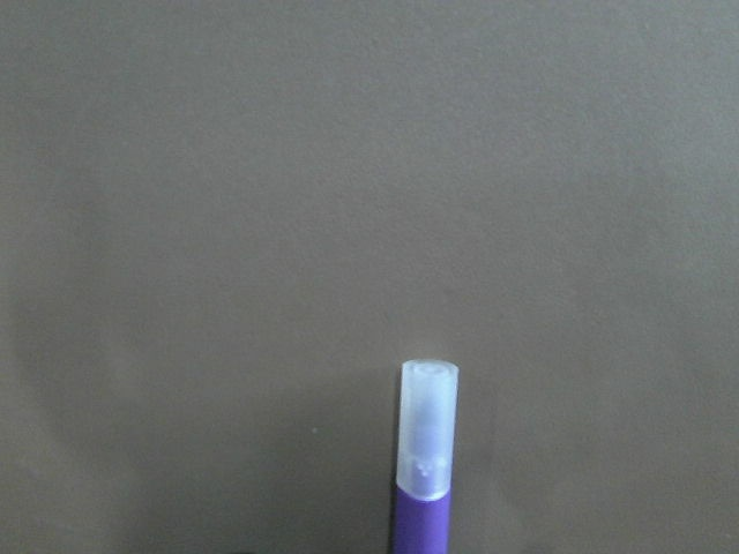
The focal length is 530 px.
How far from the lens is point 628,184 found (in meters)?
0.148

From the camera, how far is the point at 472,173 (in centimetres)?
14.7

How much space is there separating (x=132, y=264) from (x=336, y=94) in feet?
0.243

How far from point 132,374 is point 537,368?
11.8 centimetres

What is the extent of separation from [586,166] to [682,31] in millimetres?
43

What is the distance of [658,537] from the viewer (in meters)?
0.164

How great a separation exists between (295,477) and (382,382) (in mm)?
39

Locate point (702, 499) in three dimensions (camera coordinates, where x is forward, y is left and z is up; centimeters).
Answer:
(16.2, -10.1, -6.8)

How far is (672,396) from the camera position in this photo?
15.7 centimetres

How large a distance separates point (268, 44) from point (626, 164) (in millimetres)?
103

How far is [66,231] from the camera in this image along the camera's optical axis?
0.149 metres

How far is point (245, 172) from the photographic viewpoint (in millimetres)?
147

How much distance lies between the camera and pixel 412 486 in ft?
0.485

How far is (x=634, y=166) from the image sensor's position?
0.148m

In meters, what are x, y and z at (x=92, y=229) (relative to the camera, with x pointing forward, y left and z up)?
(0.149, 0.077, 0.013)

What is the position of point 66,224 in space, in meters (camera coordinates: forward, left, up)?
(0.148, 0.085, 0.014)

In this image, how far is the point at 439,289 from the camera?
152 millimetres

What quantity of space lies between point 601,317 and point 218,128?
120mm
